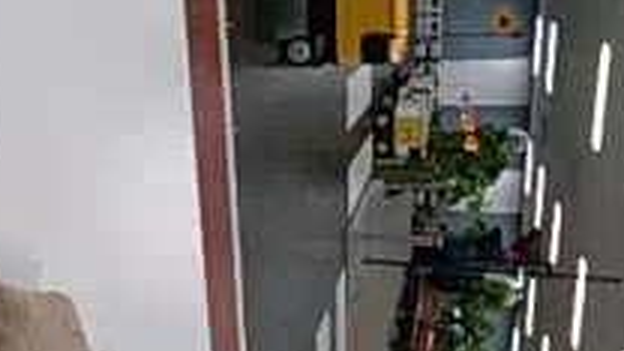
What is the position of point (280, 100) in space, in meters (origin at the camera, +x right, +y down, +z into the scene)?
(-0.215, -0.474, 4.183)

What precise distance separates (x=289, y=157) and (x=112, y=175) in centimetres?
397.3

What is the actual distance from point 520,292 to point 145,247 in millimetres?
11632

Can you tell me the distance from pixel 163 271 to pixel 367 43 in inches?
143.70

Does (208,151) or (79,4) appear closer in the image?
(79,4)

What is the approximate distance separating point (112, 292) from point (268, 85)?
351.0 cm

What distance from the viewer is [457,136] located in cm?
958.9

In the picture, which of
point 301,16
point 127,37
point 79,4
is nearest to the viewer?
point 79,4

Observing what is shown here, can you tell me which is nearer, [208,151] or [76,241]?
[76,241]

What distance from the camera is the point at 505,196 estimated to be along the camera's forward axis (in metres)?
12.312

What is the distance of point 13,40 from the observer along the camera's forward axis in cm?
34.6

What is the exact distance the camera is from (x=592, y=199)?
8512 millimetres

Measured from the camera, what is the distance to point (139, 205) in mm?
501

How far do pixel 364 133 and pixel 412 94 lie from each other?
223.3 centimetres

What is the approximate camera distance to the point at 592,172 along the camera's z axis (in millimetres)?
8626

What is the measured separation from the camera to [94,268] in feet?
1.433

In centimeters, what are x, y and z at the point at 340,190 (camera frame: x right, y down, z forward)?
(24.6, 14.9, 637.1)

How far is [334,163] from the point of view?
6002mm

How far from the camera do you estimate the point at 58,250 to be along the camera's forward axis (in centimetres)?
39.2

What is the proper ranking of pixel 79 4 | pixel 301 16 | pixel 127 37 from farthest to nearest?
pixel 301 16 > pixel 127 37 > pixel 79 4

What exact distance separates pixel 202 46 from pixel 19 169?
255.4 centimetres

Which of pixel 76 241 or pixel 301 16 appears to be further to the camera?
pixel 301 16

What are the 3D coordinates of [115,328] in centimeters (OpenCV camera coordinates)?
(-14.7, 11.5, 46.7)
